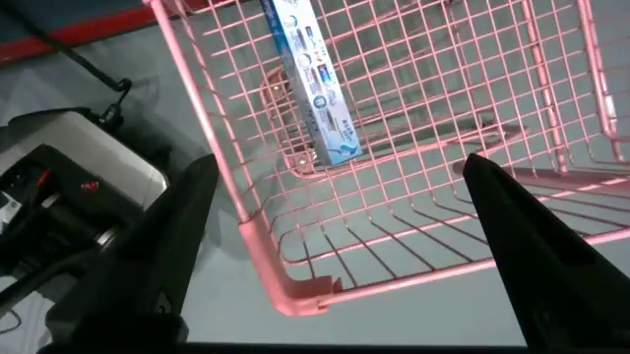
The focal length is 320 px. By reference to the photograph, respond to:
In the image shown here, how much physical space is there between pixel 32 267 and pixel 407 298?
0.99m

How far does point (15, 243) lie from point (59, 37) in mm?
518

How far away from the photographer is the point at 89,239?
79.5cm

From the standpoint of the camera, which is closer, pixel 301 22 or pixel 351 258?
pixel 301 22

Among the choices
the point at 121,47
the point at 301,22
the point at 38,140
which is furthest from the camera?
the point at 121,47

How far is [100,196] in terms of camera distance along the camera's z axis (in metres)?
0.72

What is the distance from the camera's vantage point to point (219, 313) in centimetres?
101.9

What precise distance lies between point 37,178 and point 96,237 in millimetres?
185

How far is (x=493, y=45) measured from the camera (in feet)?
2.78

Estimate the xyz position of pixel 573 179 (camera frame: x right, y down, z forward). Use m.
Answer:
(0.300, 0.000, 0.358)

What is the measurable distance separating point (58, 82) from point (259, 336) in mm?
971

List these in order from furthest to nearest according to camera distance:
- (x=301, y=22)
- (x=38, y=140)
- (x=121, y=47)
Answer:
(x=121, y=47), (x=38, y=140), (x=301, y=22)

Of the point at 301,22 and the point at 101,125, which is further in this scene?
the point at 101,125

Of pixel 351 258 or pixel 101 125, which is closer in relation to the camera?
pixel 101 125

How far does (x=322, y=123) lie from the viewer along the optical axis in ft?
0.98

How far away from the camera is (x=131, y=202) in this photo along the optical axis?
0.73m

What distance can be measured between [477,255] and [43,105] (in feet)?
4.50

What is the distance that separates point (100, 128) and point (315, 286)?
26.43 inches

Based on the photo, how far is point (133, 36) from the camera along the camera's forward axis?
35.03 inches

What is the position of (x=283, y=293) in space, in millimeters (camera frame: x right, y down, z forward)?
(-18, 85, 237)

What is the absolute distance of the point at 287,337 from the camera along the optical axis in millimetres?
1026

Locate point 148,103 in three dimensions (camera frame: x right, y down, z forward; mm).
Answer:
(-467, -220, 935)

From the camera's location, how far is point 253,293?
99.7cm
